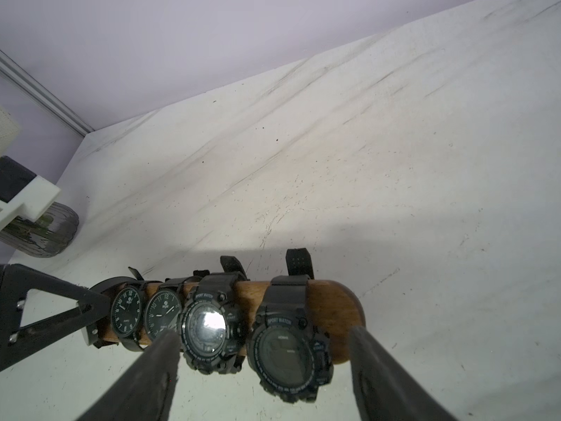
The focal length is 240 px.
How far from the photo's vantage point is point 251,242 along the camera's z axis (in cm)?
30.3

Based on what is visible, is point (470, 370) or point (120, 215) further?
point (120, 215)

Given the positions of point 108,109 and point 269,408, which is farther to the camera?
point 108,109

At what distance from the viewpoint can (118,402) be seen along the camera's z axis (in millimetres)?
58

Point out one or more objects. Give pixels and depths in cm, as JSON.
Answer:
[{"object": "sport watch", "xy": [288, 349], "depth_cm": 13.2}]

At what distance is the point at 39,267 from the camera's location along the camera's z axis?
0.43 m

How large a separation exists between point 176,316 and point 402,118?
1.096 ft

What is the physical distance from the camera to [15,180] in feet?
0.58

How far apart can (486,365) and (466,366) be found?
0.041 ft

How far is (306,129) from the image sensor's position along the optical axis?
14.39 inches

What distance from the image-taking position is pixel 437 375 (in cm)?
19.6

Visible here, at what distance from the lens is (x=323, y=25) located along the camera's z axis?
428 millimetres

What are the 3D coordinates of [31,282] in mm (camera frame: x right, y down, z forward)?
(-187, 50, 162)

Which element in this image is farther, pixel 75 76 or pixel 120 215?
pixel 75 76

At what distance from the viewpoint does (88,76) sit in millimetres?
544

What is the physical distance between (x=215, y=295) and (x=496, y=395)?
0.21 meters

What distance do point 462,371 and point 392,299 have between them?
6.2 centimetres

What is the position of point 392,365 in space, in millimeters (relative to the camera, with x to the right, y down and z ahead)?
(33, 44, 75)
